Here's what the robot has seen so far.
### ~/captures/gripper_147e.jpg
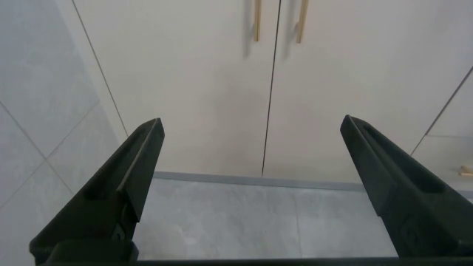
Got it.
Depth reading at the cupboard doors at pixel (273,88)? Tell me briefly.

Roughly 55.3 cm from the viewpoint.

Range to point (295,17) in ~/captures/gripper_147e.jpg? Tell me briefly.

Around 44.7 cm.

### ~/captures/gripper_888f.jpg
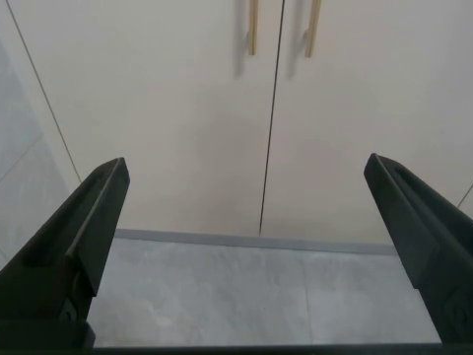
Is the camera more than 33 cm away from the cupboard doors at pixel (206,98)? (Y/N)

Y.

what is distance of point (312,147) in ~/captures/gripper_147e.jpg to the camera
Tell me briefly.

About 66.5 cm.

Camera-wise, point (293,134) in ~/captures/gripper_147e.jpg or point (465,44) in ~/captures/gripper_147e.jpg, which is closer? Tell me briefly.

The closer one is point (465,44) in ~/captures/gripper_147e.jpg.

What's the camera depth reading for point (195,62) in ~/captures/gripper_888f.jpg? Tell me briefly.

The depth is 50.1 cm.

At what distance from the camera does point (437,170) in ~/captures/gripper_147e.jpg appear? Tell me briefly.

67.7 cm or so.

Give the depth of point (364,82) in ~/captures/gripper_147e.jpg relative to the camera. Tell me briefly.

The depth is 51.8 cm.

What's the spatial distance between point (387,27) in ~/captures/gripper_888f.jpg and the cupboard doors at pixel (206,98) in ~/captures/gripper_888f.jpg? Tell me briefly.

Roughly 28.5 cm.

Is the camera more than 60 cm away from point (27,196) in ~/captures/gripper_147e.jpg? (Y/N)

N.

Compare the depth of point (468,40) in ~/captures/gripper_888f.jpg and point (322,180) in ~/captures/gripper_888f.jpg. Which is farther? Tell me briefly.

Point (322,180) in ~/captures/gripper_888f.jpg is the more distant one.

